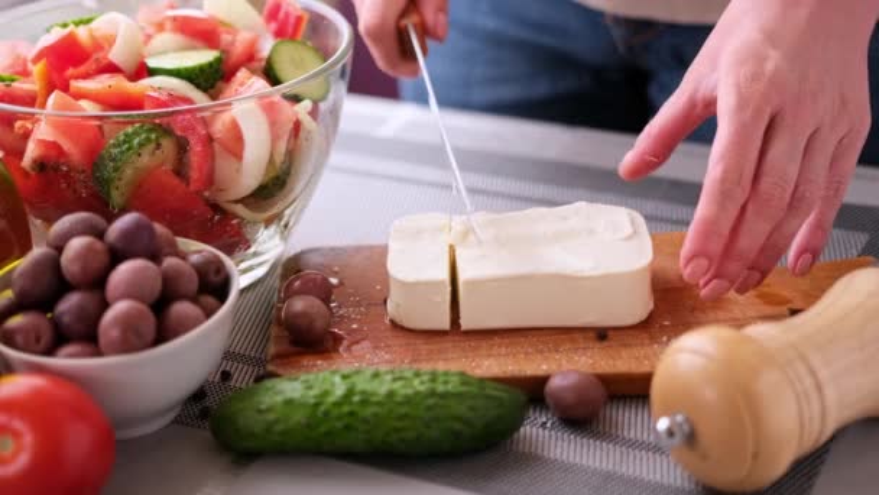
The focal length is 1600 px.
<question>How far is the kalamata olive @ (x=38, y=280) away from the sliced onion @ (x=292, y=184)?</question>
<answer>~15 cm.</answer>
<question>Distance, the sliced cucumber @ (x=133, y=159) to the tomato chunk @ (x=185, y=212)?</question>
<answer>~4 cm.</answer>
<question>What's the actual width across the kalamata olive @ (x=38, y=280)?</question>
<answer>~2 cm.</answer>
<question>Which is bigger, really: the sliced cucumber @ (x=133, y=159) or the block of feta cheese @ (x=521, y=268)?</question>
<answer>The block of feta cheese.</answer>
